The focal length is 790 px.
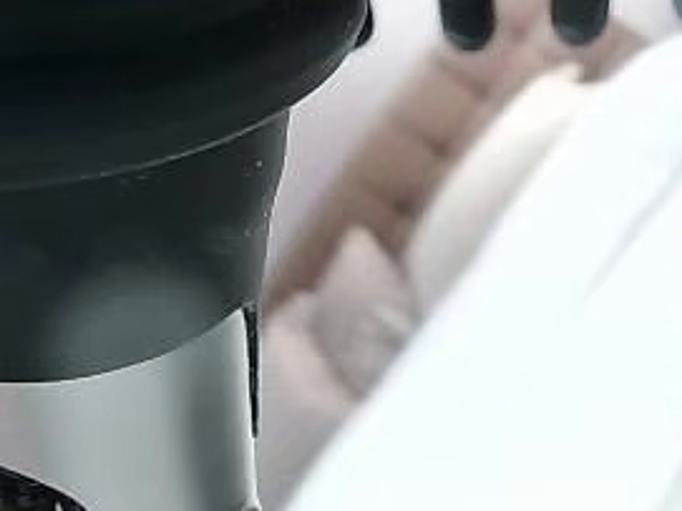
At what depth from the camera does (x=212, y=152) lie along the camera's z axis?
8.9 centimetres

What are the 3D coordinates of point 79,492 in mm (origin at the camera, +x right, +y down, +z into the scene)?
(-44, 41, 149)

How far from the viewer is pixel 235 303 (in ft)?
0.43

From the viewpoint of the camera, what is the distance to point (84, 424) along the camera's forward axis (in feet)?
0.46

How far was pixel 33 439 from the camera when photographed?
5.56 inches

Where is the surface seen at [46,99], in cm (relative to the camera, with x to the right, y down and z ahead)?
(-2.4, -1.3, 7.2)

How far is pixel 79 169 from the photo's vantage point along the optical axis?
0.08m

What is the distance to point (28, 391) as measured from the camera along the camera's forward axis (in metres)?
0.16

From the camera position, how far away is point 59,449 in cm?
14.2

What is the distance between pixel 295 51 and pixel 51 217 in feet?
0.12

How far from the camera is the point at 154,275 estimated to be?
113mm

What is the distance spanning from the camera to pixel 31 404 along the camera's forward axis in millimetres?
142

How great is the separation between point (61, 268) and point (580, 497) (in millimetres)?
629

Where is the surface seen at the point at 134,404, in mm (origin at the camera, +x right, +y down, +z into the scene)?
(-32, 24, 137)
